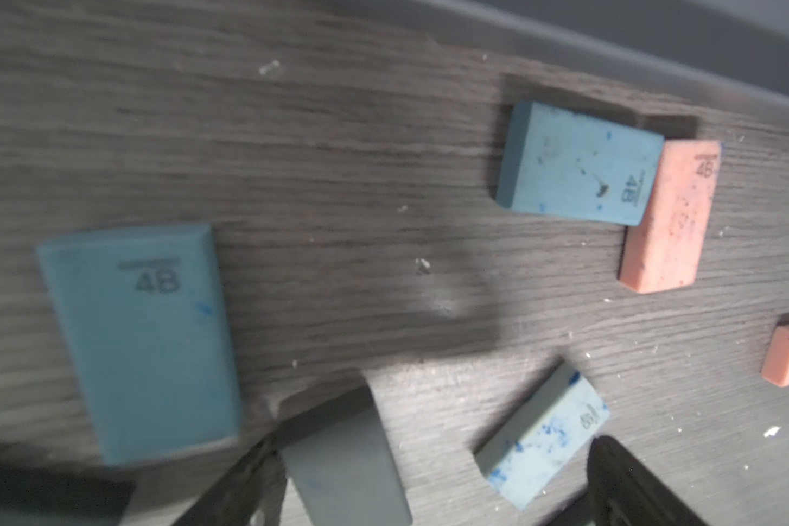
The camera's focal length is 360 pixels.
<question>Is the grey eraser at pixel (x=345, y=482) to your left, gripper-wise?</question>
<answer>yep</answer>
